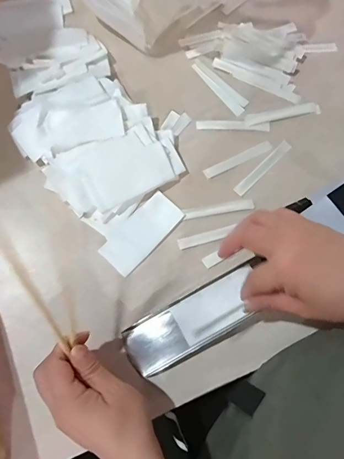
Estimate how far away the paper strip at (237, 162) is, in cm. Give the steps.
Edges: (205, 175), (270, 144)
Physical size ~ 8.9 cm
Size in pixels = sqrt((270 - 205)**2 + (175 - 144)**2) = 72 px
Focal length ~ 360 px
Depth = focal length * physical size / size in pixels = 360 * 8.9 / 72 = 44.5 cm
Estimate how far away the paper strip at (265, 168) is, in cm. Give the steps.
Edges: (236, 193), (288, 143)
Physical size ~ 8.7 cm
Size in pixels = sqrt((288 - 236)**2 + (193 - 143)**2) = 72 px
Depth = focal length * physical size / size in pixels = 360 * 8.7 / 72 = 43.5 cm
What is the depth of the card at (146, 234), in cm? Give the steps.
Edges: (171, 201), (109, 263)
Physical size ~ 10.2 cm
Size in pixels = sqrt((171 - 109)**2 + (263 - 201)**2) = 88 px
Depth = focal length * physical size / size in pixels = 360 * 10.2 / 88 = 41.7 cm
